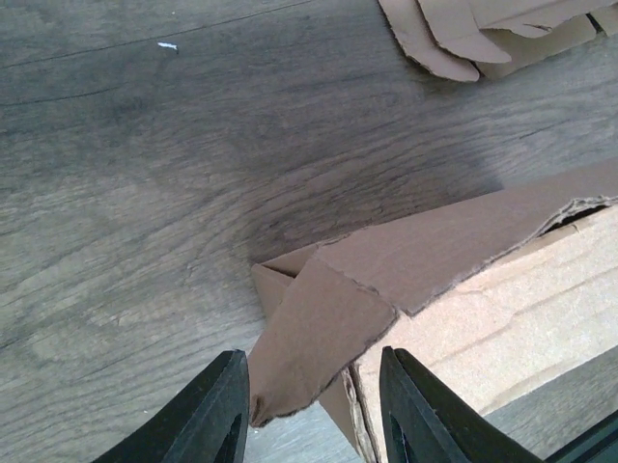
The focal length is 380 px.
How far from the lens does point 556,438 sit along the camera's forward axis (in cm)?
36.5

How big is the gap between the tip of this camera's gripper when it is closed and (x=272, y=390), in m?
0.016

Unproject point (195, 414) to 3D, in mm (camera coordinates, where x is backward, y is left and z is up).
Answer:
(-62, 19, -30)

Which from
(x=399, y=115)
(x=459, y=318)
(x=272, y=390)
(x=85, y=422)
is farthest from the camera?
(x=399, y=115)

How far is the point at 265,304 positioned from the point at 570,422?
332 mm

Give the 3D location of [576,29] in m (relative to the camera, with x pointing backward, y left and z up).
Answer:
(-0.400, -0.282, 0.220)

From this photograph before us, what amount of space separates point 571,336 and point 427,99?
26.6cm

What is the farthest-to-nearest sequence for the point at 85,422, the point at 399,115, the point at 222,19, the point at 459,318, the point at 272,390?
the point at 399,115, the point at 222,19, the point at 85,422, the point at 459,318, the point at 272,390

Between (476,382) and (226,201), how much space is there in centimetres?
22.2

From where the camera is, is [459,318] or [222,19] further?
[222,19]

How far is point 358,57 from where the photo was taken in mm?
345

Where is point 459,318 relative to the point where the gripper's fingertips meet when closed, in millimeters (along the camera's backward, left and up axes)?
(-44, -53, 4)

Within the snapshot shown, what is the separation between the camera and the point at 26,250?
0.859 feet

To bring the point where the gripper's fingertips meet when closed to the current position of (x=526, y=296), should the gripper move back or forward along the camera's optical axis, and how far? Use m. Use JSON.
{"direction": "forward", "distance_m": 0.054}

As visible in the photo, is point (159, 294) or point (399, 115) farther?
point (399, 115)

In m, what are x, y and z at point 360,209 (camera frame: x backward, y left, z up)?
(-0.332, -0.042, 0.022)

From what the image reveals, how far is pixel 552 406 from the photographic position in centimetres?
36.7

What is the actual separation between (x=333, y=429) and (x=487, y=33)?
0.403m

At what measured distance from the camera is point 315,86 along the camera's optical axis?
331mm

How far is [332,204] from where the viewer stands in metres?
0.325

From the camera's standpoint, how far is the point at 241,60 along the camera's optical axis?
0.316 meters

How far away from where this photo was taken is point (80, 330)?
10.47 inches

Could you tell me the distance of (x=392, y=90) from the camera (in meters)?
0.351

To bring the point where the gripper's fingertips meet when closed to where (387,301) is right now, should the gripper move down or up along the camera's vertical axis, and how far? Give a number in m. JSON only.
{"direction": "up", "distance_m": 0.020}

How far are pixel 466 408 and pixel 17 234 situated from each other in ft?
1.006

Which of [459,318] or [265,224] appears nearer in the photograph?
[459,318]

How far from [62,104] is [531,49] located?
1.405ft
